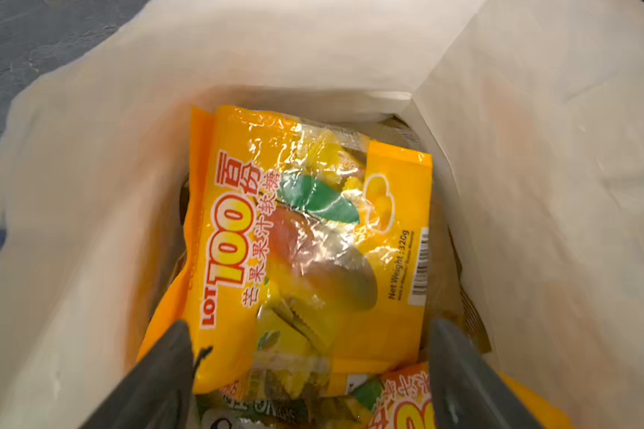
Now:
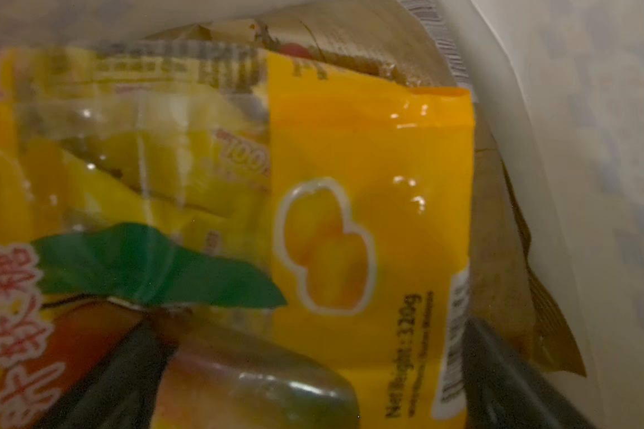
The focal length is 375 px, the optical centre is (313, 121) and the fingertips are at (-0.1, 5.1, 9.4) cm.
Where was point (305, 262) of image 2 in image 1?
[370, 204]
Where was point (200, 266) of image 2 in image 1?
[327, 195]
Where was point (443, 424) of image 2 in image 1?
[413, 309]
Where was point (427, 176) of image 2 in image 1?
[414, 182]
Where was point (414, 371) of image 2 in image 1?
[402, 270]
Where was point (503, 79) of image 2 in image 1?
[446, 172]
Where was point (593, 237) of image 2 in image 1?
[487, 253]
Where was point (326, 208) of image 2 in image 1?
[380, 184]
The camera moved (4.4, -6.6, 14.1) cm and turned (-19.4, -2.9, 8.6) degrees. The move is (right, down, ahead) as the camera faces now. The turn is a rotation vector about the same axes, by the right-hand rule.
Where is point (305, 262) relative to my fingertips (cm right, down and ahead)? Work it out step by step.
Same point in image 1: (370, 204)
Lens distortion: small
Without the rotation = (370, 204) rotated by (19.4, 2.9, -8.6) degrees = (391, 65)
Parallax in y = 65 - 262 = -197 px
Pixels from centre = 65 - 121 = -56 px
Depth = (focal length × move down - pixels from centre × move ahead) / parallax = (375 × (-6.6) - (-56) × 14.1) / (-197) = (-2475 - (-789.6)) / (-197) = -1685.4 / (-197) = 8.6 cm
Right of the camera ≈ -0.2 cm
Down from the camera ≈ 3.0 cm
From the fingertips = (right, down, depth) - fingertips = (-0.2, 3.0, 8.6) - (-0.1, 5.1, 9.4) = (-0.1, -2.1, -0.8) cm
Between the fingers? no
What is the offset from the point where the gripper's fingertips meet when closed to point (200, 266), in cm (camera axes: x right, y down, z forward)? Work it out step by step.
Same point in image 1: (327, 195)
Lens distortion: small
Without the rotation = (327, 195) rotated by (19.4, 2.9, -8.6) degrees = (347, 63)
Parallax in y = 63 - 266 = -203 px
Pixels from centre = 63 - 121 = -58 px
Depth = (focal length × move down - pixels from centre × move ahead) / parallax = (375 × (-6.6) - (-58) × 14.1) / (-203) = (-2475 - (-817.8)) / (-203) = -1657.2 / (-203) = 8.2 cm
Right of the camera ≈ -2.5 cm
Down from the camera ≈ 2.9 cm
From the fingertips = (right, down, depth) - fingertips = (-2.5, 2.9, 8.2) - (-0.1, 5.1, 9.4) = (-2.4, -2.2, -1.2) cm
Between the fingers? no
